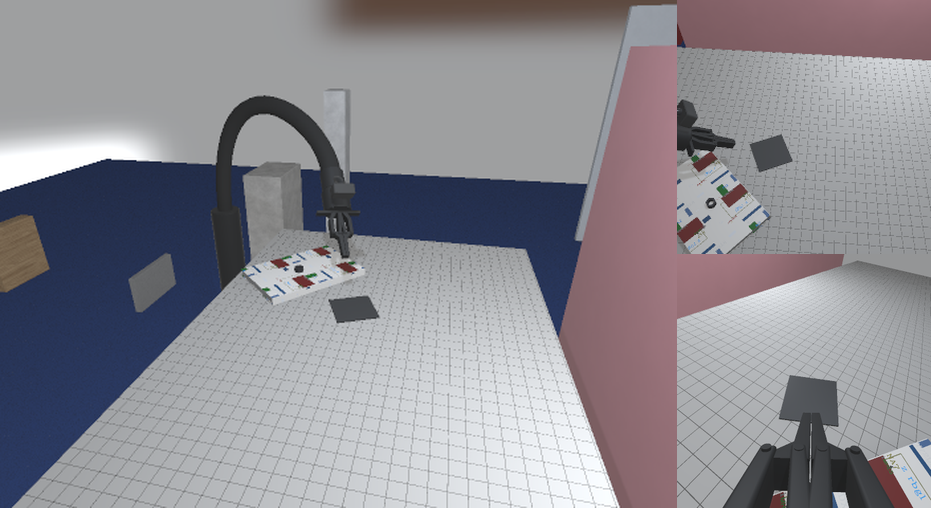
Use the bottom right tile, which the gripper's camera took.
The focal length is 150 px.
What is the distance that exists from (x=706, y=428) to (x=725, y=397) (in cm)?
4.9

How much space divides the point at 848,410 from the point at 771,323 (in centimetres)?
29.6

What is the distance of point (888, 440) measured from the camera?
196 mm

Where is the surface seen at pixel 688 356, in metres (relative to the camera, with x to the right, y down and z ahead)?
(-0.210, -0.044, 0.276)

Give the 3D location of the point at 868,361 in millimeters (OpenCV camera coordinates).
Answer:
(140, -42, 308)

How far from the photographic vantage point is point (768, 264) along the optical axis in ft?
2.147

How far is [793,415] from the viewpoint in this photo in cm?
20.8

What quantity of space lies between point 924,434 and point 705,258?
706 millimetres

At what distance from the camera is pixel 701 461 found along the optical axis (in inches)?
6.55

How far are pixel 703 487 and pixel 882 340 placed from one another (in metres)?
0.435

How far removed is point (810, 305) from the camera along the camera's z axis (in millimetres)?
482

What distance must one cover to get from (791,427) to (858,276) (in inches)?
37.57

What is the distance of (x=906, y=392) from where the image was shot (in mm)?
256

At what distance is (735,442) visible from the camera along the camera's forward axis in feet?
0.597

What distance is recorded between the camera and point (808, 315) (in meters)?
0.432

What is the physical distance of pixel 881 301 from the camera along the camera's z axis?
574 millimetres

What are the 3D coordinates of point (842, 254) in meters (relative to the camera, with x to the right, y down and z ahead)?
(0.328, -1.060, 1.208)
